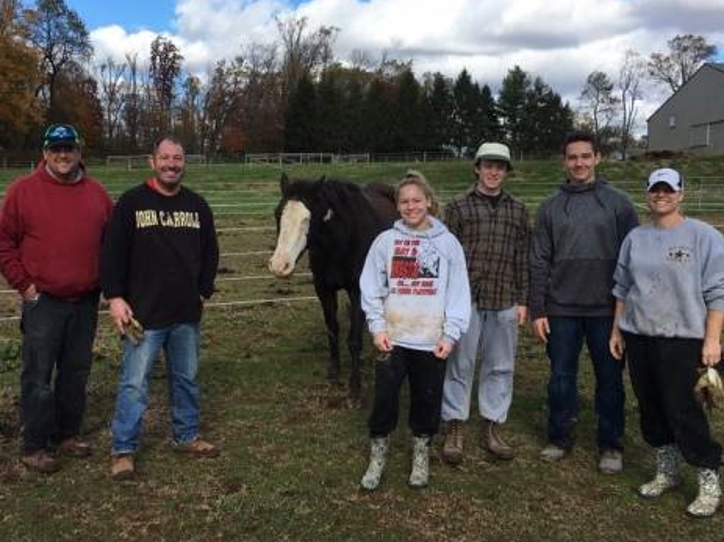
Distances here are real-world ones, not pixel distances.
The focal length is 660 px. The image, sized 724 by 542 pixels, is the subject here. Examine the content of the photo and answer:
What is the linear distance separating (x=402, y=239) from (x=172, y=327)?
140 cm

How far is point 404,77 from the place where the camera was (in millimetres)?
58907

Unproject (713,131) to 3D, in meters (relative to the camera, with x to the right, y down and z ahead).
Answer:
(24.01, -9.55, 46.39)

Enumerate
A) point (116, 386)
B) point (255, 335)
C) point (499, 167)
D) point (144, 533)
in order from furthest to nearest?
point (255, 335)
point (116, 386)
point (499, 167)
point (144, 533)

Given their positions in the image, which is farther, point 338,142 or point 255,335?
point 338,142

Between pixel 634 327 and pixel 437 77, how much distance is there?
207 ft

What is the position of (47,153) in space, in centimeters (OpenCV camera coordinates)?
(-168, -63, 343)

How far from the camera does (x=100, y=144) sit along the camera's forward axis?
5328cm

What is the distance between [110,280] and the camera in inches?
136

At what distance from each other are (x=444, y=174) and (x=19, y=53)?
100 feet

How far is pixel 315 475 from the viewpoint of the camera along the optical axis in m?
3.76

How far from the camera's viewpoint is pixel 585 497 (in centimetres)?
362

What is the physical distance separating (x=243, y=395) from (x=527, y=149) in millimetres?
59998

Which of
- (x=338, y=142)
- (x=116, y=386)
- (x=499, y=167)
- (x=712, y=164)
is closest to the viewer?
(x=499, y=167)

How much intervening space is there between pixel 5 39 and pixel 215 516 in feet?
158

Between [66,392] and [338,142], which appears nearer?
[66,392]

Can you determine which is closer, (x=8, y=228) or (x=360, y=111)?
(x=8, y=228)

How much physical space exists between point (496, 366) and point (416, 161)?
155ft

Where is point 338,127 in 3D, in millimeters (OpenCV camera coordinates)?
(-2018, -12173, 55483)

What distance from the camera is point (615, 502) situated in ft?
11.7

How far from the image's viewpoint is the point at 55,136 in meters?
3.47

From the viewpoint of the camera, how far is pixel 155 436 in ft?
13.9

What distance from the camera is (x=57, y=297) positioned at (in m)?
3.56
